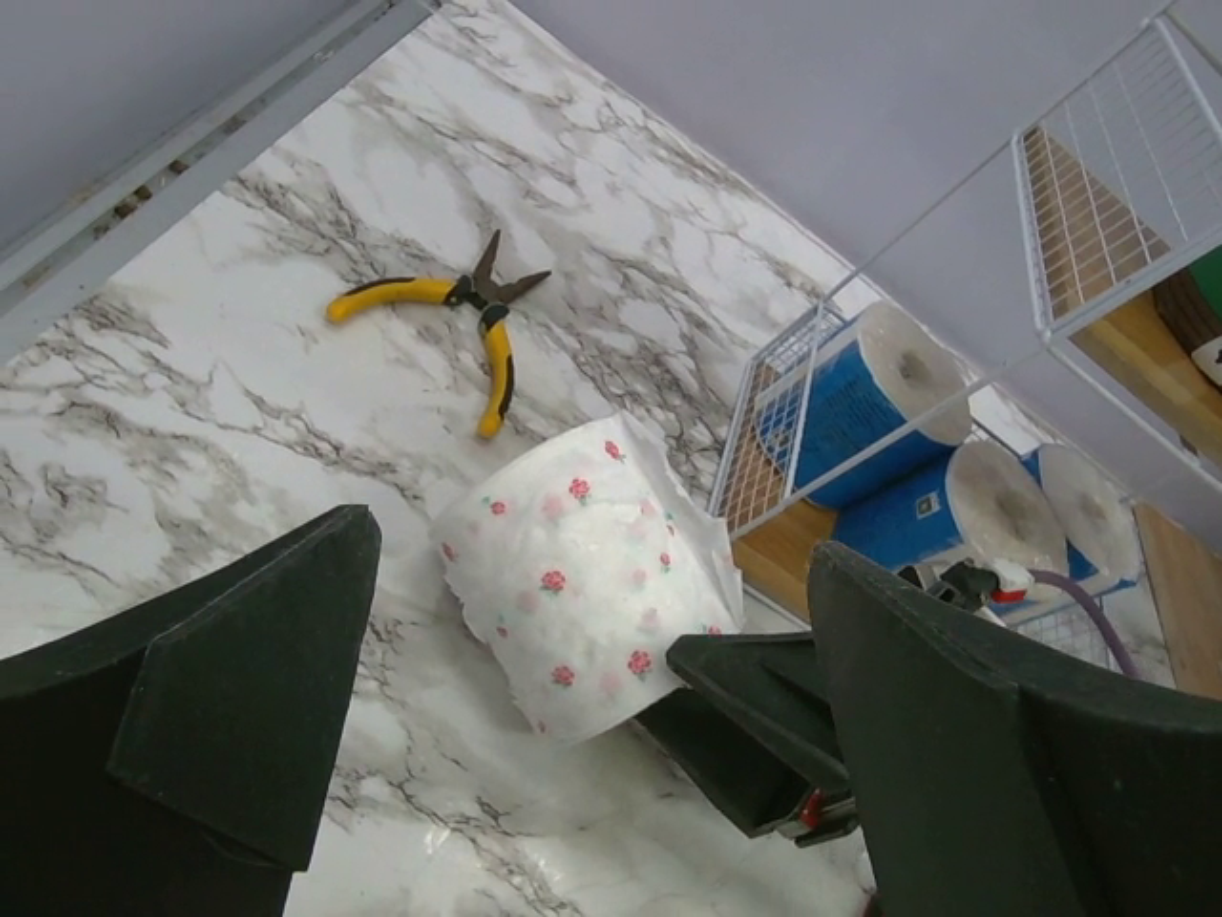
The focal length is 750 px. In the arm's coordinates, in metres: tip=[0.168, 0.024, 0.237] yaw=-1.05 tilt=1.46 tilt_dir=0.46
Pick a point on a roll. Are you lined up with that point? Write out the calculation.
Roll: at (881, 373)
Where the gripper would land if it went straight down: (331, 762)
Gap right in the image ≈ 0.262 m
Gap up in the image ≈ 0.235 m
Image right, in the arm's axes = (cos(yaw), sin(yaw)) = (cos(-1.05), sin(-1.05)) = (0.498, -0.867)
Image up, in the arm's axes = (-sin(yaw), cos(yaw)) = (0.867, 0.498)
Move = gap right × image right + gap up × image up = 0.262 × (0.498, -0.867) + 0.235 × (0.867, 0.498) = (0.334, -0.110) m
Goal = tip + move = (0.168, 0.024) + (0.334, -0.110) = (0.502, -0.086) m
Length of the move = √(0.334² + (-0.110)²) = 0.352 m
Lined up (within 0.02 m)? 0.352 ≥ 0.02, so no
